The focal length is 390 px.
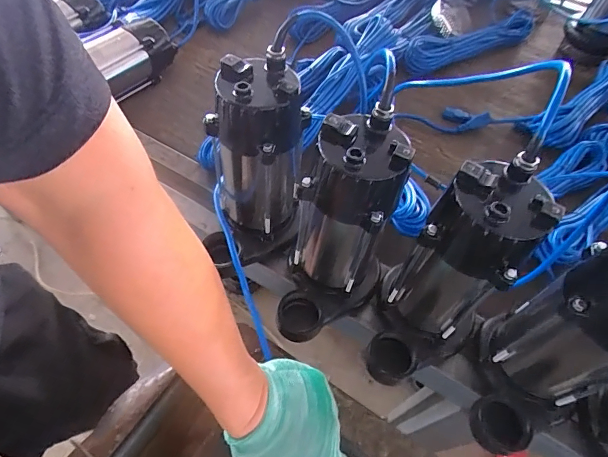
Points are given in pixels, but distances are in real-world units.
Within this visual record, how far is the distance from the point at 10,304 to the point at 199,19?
679mm

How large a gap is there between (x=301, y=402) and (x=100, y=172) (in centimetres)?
27.7

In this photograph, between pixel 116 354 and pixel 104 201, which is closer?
pixel 104 201

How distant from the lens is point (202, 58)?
2.588ft

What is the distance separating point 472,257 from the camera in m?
0.333

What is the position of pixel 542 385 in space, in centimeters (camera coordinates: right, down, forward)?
(25.1, 16.5, 41.4)

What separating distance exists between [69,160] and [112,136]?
2.5cm

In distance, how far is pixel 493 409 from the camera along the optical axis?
41.6 centimetres

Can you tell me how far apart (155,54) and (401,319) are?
628 millimetres

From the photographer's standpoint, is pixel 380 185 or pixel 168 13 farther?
pixel 168 13

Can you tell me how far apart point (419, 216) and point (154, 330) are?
1.220ft

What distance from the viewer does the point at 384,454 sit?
422 millimetres

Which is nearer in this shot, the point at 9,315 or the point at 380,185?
the point at 380,185

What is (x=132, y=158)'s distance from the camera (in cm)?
21.3

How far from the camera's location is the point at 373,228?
362 mm

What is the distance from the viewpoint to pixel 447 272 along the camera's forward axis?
1.458 feet

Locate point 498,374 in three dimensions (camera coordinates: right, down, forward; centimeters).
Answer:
(21.8, 16.3, 44.0)

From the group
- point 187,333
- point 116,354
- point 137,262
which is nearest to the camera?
point 137,262

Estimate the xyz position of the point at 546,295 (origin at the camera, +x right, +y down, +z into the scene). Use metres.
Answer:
(0.248, 0.068, 0.401)

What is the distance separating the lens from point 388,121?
0.349 m

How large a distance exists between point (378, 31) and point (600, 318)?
2.026 ft

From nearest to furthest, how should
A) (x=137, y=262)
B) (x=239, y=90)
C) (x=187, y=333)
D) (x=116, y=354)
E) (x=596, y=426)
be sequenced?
1. (x=137, y=262)
2. (x=187, y=333)
3. (x=239, y=90)
4. (x=596, y=426)
5. (x=116, y=354)

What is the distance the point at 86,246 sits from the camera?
0.221m
